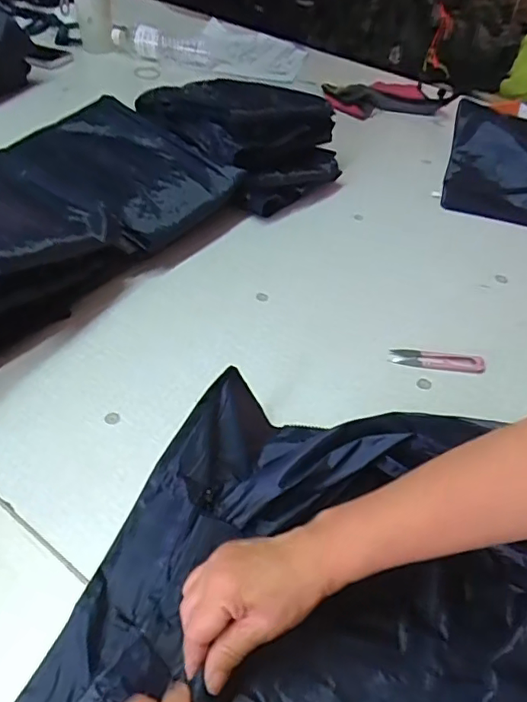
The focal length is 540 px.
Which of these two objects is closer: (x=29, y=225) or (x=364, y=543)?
(x=364, y=543)

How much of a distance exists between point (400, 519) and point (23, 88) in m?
1.083

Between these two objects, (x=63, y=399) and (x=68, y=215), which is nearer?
(x=63, y=399)

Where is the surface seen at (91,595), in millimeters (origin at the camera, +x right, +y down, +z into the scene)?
(-129, 183, 405)

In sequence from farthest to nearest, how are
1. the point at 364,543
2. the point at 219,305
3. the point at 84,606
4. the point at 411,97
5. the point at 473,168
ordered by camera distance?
1. the point at 411,97
2. the point at 473,168
3. the point at 219,305
4. the point at 84,606
5. the point at 364,543

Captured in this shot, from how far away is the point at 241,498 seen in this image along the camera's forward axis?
17.55 inches

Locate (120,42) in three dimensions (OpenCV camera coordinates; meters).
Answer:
(-0.324, -0.701, 1.230)

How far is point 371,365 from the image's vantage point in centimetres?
60.3

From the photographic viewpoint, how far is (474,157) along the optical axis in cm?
94.3

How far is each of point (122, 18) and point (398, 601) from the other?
1.675 meters

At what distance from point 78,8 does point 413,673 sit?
131.3cm

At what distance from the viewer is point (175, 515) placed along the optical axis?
1.418 feet

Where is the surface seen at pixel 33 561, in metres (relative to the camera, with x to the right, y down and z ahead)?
(-0.181, 0.165, 0.425)

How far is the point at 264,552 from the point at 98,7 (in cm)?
119.5

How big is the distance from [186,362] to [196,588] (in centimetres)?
26.2

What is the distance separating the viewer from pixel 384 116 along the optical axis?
41.41 inches

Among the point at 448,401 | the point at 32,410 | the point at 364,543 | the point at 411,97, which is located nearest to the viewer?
the point at 364,543

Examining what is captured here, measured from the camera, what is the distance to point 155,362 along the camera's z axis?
0.576m

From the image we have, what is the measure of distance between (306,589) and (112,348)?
342 mm

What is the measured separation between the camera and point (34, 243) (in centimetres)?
54.2

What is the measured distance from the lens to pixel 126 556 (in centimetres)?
42.3

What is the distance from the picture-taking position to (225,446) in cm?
48.0

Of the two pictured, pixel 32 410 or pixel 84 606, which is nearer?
pixel 84 606
